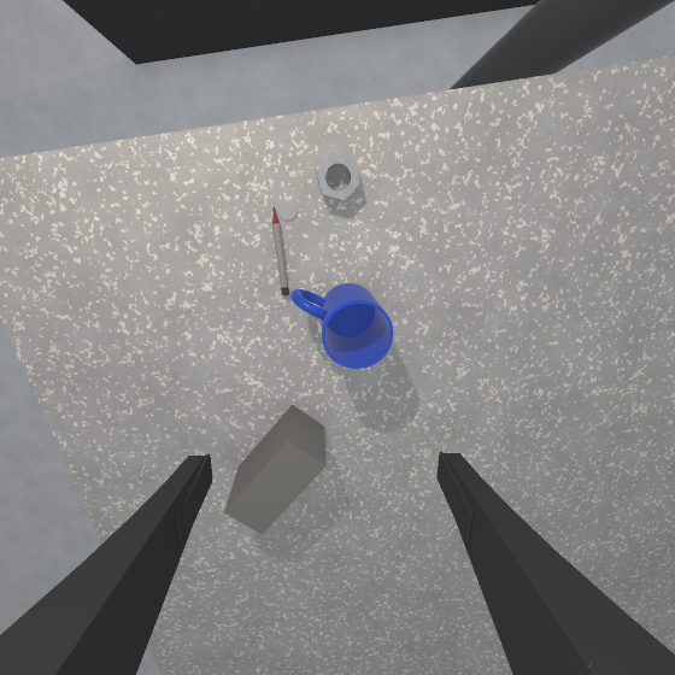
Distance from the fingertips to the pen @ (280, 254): 0.29 metres.
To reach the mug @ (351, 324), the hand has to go right.
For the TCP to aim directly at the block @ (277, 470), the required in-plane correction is 0.05 metres left and 0.16 metres down.
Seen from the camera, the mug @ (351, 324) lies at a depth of 0.42 metres.
